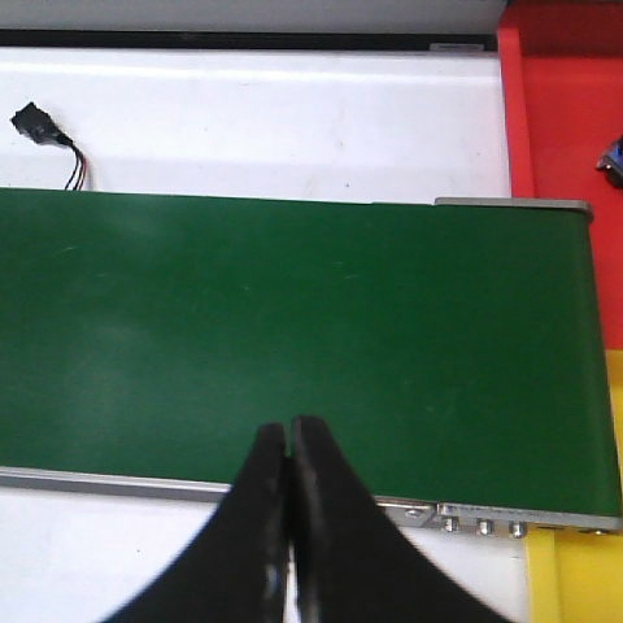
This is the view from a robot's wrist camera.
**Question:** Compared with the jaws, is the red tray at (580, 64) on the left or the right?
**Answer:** Hmm, right.

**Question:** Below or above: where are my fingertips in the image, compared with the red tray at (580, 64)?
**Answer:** In the image, the fingertips are below the red tray at (580, 64).

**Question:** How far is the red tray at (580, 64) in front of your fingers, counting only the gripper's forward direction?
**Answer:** The red tray at (580, 64): 37.0 cm.

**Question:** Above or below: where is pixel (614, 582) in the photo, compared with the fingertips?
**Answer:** Pixel (614, 582) appears below the fingertips in the photo.

